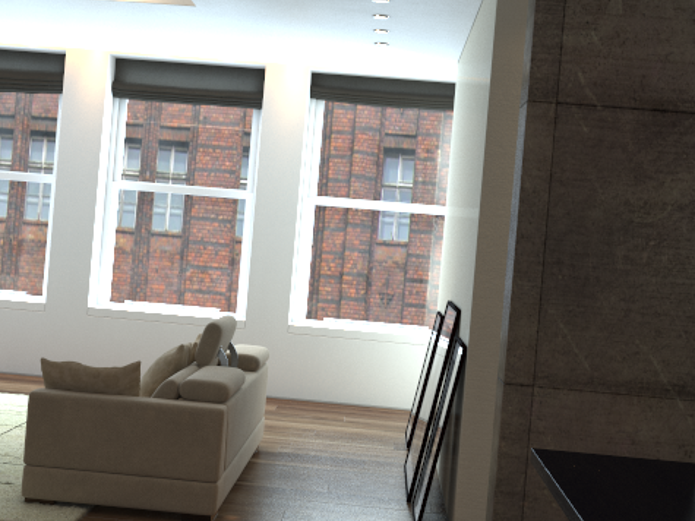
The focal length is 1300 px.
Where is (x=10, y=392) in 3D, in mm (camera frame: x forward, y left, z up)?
(10591, 2766, -1088)

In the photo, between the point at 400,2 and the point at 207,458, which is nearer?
the point at 207,458

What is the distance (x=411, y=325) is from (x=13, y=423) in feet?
14.0

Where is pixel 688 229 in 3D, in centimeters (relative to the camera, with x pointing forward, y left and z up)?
(462, -120, 11)

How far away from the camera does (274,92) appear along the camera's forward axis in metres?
11.7

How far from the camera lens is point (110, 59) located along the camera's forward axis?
11.8 metres

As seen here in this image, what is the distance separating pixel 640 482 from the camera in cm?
333

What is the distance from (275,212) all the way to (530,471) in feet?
23.9

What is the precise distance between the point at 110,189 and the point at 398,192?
270cm

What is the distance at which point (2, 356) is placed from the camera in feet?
38.7

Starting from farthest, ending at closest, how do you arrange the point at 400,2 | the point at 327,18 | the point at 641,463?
the point at 327,18 > the point at 400,2 > the point at 641,463

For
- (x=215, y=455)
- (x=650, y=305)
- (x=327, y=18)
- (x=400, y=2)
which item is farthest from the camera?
(x=327, y=18)

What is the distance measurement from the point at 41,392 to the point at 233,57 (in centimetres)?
545

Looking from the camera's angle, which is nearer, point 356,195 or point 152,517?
point 152,517

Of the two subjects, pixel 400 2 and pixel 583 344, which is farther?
pixel 400 2

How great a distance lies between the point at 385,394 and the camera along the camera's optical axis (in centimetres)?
1171

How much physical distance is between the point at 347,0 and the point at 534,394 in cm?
421

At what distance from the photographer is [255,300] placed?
11731 mm

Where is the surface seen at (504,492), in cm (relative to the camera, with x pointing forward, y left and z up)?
(465, -55, -82)

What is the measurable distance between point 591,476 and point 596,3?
1946 mm

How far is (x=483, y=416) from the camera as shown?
6694 millimetres

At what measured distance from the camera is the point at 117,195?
1209 cm

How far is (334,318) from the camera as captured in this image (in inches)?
474
